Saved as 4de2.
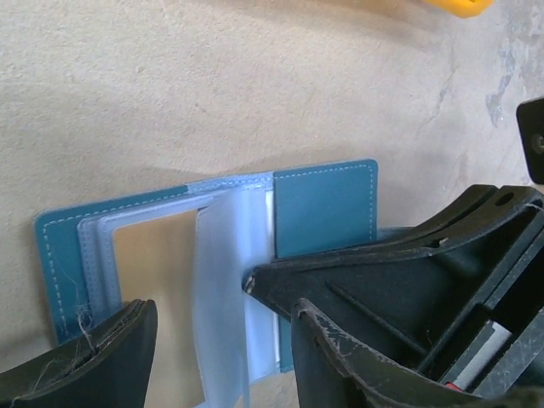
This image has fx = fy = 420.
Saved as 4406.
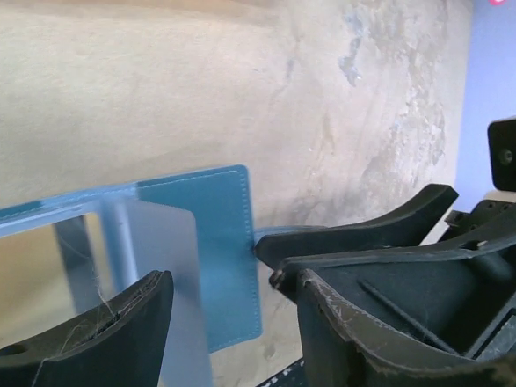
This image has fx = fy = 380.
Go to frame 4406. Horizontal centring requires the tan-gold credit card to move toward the right.
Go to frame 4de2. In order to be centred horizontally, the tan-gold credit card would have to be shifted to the right.
